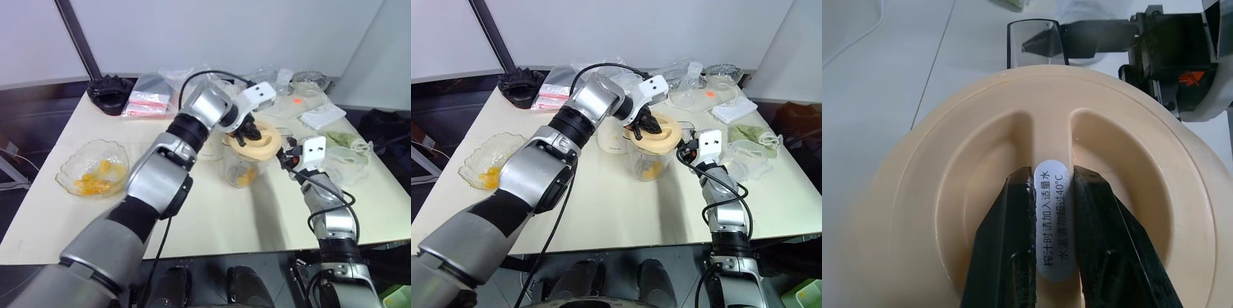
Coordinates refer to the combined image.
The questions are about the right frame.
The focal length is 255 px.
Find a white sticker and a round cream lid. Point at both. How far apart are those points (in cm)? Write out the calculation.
White sticker: at (1051, 222), depth ≈ 8.4 cm
Round cream lid: at (950, 211), depth ≈ 9.8 cm
Gap in the image plane ≈ 3.8 cm
Depth gap = 9.8 - 8.4 = 1.4 cm
Distance = sqrt(gap in the image plane^2 + depth gap^2) = sqrt(3.8^2 + 1.4^2) = 4.0 cm
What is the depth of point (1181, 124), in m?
0.11
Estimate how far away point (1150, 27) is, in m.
0.15
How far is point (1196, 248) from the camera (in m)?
0.09
